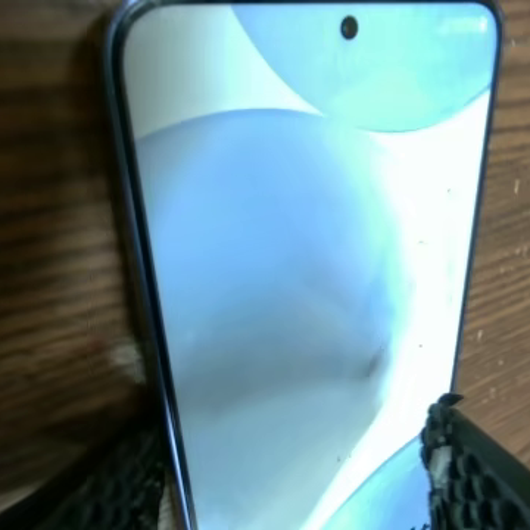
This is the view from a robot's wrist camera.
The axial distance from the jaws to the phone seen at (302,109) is 0.013 meters.
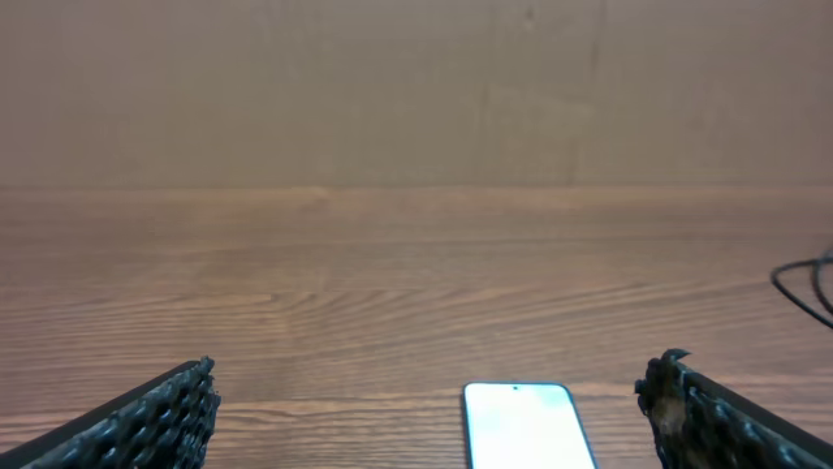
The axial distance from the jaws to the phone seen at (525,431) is 0.116 meters.
